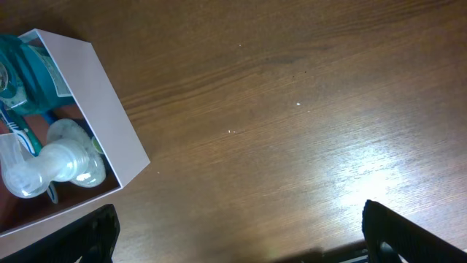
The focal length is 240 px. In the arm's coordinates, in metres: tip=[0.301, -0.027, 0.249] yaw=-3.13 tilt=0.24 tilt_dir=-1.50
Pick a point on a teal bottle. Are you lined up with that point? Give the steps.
Teal bottle: at (34, 92)
Going straight down, the gripper lands at: (234, 121)
Error right in the image ≈ -0.194 m
Error up in the image ≈ 0.044 m
Image right, in the arm's axes = (cos(yaw), sin(yaw)) = (cos(-3.13), sin(-3.13)) = (-1.000, -0.012)
Image up, in the arm's axes = (-sin(yaw), cos(yaw)) = (0.012, -1.000)
Move = error right · image right + error up · image up = -0.194 · (-1.000, -0.012) + 0.044 · (0.012, -1.000) = (0.195, -0.042) m
Target = tip + move = (0.301, -0.027) + (0.195, -0.042) = (0.496, -0.069) m
Distance to move = √(0.195² + (-0.042)²) = 0.199 m
Lined up (within 0.02 m)? 0.199 ≥ 0.02, so no
